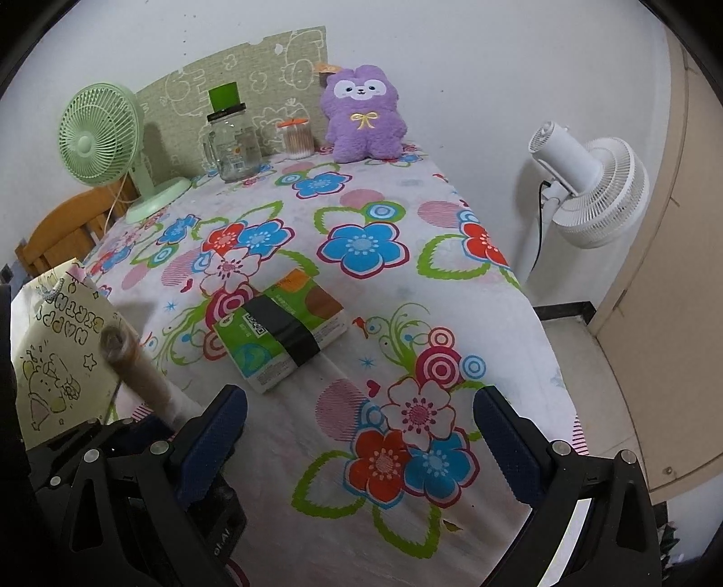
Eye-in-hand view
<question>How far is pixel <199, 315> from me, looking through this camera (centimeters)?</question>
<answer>20.6 centimeters</answer>
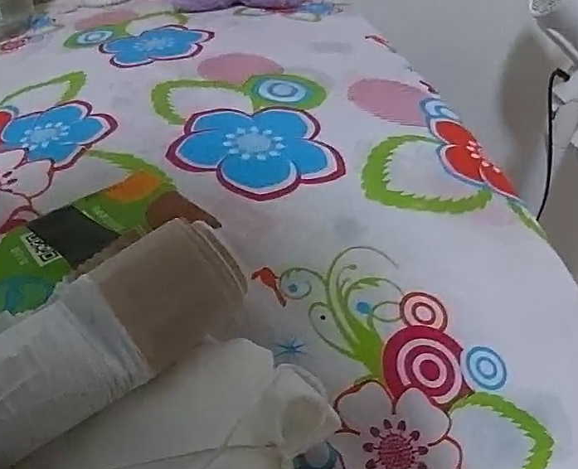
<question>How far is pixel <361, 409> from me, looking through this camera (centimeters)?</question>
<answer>13.8 centimeters</answer>
